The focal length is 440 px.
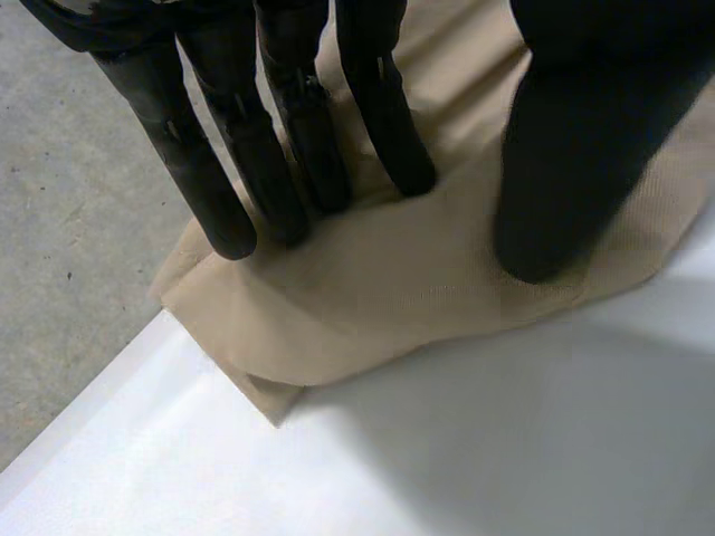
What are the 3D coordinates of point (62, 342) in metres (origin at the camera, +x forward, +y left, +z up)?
(0.492, 0.336, -0.080)

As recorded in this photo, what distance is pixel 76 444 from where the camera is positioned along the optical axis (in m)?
0.334

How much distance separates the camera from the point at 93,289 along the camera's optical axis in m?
0.501

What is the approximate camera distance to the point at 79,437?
1.138 feet

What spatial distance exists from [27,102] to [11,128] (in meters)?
0.033

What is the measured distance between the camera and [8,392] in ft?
1.555

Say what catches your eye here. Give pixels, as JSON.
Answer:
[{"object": "cloth", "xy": [369, 303]}]

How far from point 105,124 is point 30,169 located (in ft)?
0.296

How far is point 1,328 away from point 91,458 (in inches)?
11.17

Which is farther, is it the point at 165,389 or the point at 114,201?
the point at 114,201

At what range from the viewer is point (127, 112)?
500mm

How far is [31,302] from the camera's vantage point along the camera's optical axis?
47.6cm

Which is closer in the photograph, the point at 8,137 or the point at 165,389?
the point at 165,389

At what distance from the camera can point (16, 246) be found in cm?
46.5

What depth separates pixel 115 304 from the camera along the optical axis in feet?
1.683

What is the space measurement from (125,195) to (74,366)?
206 mm

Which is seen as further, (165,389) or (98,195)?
(98,195)

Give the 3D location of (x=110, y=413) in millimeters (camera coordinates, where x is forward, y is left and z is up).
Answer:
(332, 190, -109)
